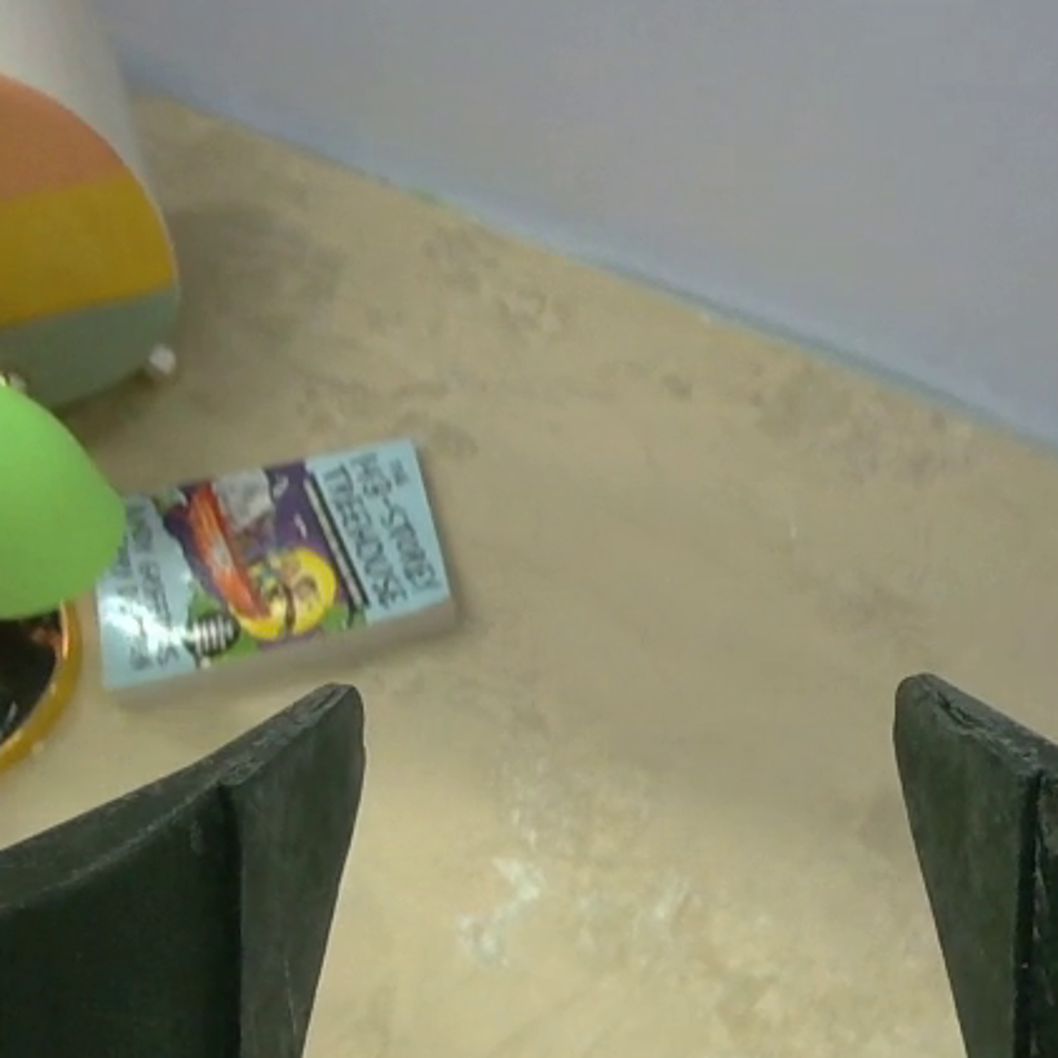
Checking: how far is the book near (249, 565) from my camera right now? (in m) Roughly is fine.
0.58 m

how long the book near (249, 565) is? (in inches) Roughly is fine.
8 in

